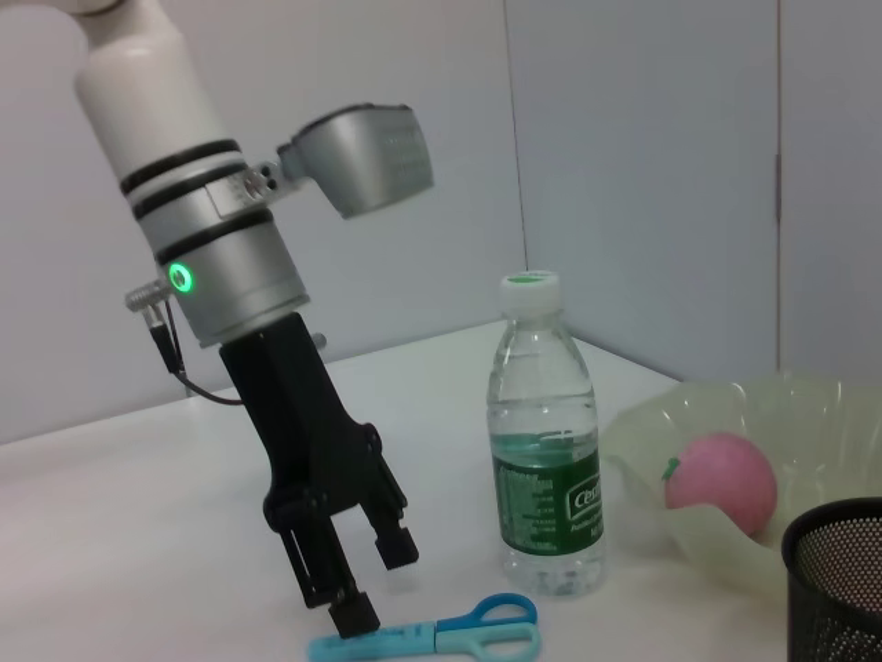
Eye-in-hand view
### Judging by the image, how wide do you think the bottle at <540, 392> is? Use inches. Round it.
2 inches

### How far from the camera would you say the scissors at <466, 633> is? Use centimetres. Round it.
43 centimetres

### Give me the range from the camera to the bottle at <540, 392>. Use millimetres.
436 millimetres

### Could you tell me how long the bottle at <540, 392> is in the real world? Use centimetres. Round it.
18 centimetres

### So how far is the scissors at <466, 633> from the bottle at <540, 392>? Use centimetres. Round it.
13 centimetres

